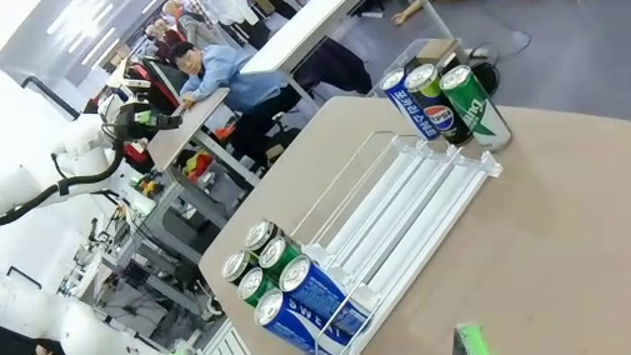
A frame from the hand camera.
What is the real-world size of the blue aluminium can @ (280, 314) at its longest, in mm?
Maybe 127 mm.
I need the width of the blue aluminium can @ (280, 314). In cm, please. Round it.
The blue aluminium can @ (280, 314): about 5 cm.
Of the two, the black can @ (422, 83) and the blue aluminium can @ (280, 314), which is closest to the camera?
The blue aluminium can, I think.
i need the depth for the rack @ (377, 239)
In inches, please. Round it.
I'd say 28 in.
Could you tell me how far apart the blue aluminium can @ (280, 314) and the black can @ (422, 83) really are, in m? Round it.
Close to 0.39 m.
